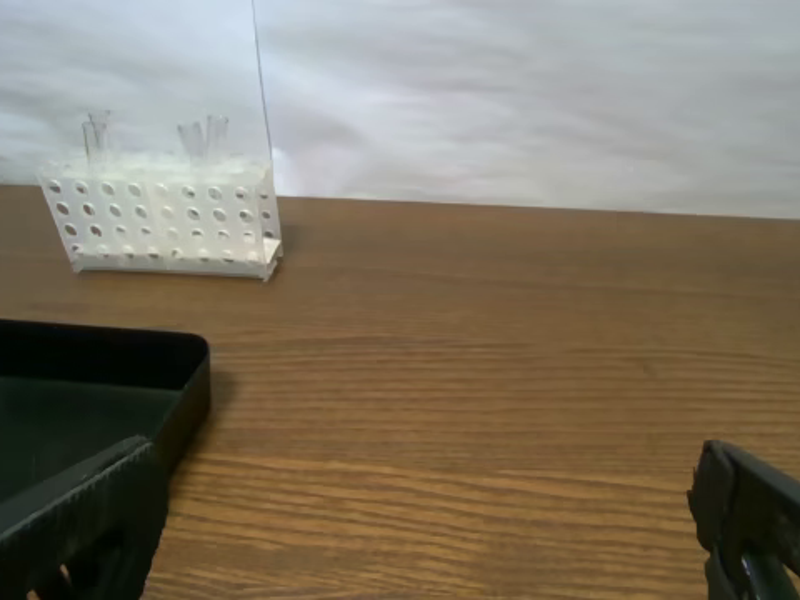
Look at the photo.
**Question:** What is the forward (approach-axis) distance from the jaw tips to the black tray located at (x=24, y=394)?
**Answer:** 201 mm.

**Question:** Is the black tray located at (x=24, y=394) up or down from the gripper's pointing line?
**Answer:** Down.

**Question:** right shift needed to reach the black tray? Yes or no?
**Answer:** No.

